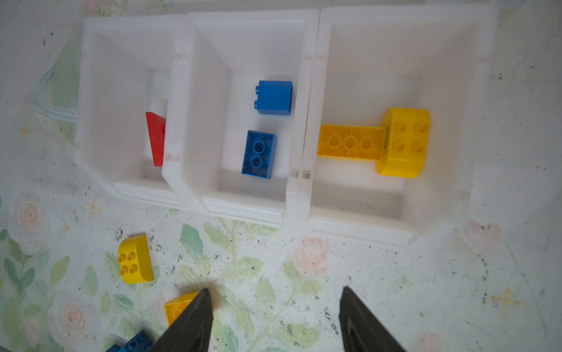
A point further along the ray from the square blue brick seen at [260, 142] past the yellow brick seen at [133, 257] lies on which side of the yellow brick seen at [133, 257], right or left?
left

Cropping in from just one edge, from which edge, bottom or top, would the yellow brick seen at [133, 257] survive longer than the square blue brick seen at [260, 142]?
top

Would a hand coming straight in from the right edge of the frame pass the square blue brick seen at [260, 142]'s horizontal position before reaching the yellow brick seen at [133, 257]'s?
yes

